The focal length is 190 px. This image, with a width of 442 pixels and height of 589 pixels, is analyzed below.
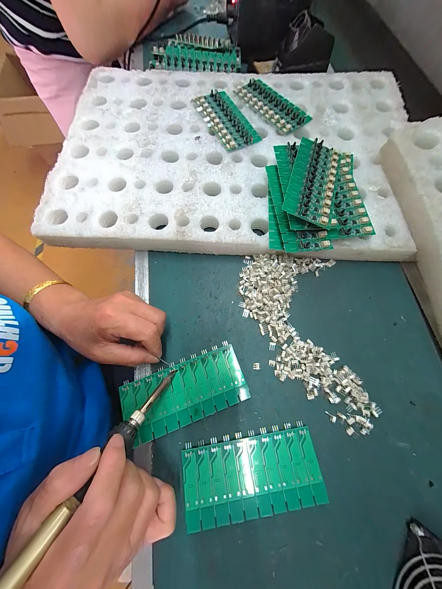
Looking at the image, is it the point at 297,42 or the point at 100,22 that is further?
the point at 100,22

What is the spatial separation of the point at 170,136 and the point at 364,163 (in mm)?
309

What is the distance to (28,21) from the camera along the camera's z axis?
1.511 feet

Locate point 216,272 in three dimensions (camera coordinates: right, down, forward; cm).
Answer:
(-0.7, -3.2, 28.1)

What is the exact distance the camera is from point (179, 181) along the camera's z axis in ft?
0.946

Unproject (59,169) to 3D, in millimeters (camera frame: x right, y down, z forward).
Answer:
(-242, -188, 292)

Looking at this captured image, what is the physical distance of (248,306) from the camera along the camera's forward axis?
0.260 metres

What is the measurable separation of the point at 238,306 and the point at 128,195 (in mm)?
221

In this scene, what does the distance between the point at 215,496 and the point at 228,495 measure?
0.013 metres

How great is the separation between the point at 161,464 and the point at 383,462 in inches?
9.41

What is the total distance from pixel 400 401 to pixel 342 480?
0.364ft

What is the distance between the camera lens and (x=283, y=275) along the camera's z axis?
0.853 feet

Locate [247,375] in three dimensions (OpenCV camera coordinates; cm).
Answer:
(3.3, 9.8, 23.7)

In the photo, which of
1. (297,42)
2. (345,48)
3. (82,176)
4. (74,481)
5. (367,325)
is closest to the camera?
(74,481)

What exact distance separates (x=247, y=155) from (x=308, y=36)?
0.297m

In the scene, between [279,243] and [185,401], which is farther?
[279,243]

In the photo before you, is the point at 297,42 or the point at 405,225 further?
the point at 297,42

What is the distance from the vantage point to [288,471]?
0.200 meters

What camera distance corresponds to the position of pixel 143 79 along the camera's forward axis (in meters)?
0.359

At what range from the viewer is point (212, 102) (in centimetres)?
33.9

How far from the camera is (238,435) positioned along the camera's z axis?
0.709 feet

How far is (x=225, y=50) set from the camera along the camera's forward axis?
1.313 ft

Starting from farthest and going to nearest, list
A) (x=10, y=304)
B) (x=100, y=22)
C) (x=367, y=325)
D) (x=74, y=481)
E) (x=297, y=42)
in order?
(x=100, y=22)
(x=297, y=42)
(x=367, y=325)
(x=10, y=304)
(x=74, y=481)
